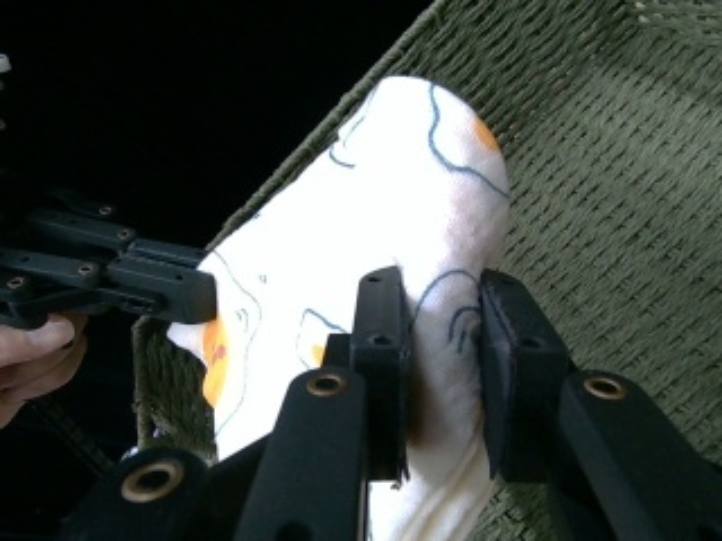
Depth comparison between the cloth at column 407, row 170 and the surface at column 691, row 107: which is farther?
a) the cloth at column 407, row 170
b) the surface at column 691, row 107
b) the surface at column 691, row 107
Where along the depth axis is the surface at column 82, row 231, counting from the camera?
a) 141 mm
b) 211 mm
b) 211 mm
Which has more distance from the camera: the surface at column 707, row 152 or the surface at column 576, row 107?
a) the surface at column 576, row 107
b) the surface at column 707, row 152
a) the surface at column 576, row 107
